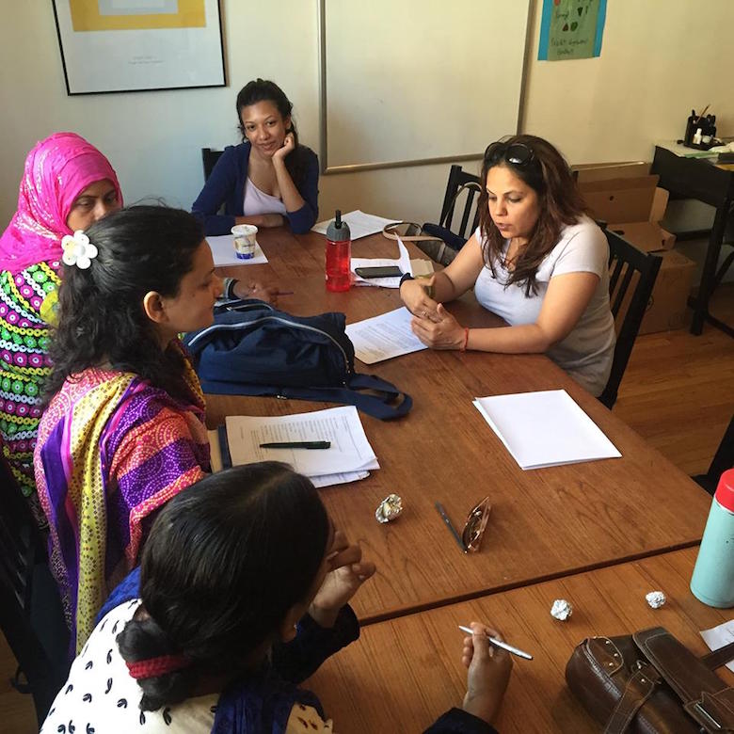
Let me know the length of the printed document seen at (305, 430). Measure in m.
About 0.30 meters.
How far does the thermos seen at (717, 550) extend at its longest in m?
Around 0.23 meters, longest side.
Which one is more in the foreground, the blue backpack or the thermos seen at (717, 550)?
The thermos, I think.
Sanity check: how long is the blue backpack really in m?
I'd guess 0.51 meters.
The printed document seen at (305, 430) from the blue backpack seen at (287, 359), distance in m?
Somewhere around 0.21 meters.
